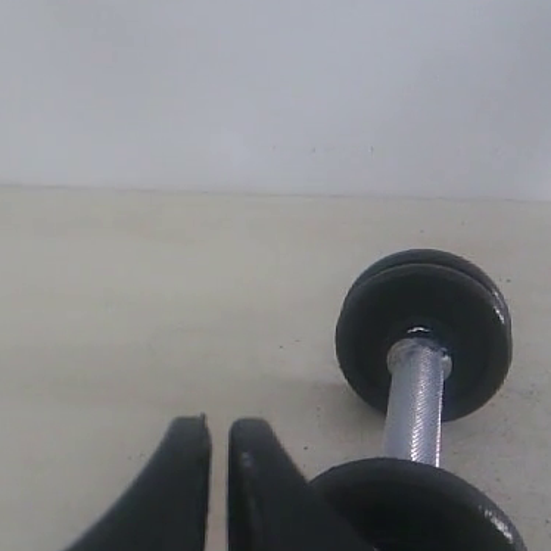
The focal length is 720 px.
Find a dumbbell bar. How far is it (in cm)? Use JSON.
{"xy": [417, 402], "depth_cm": 33.3}
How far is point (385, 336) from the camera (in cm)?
38.5
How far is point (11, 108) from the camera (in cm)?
64.1
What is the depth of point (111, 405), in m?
0.411
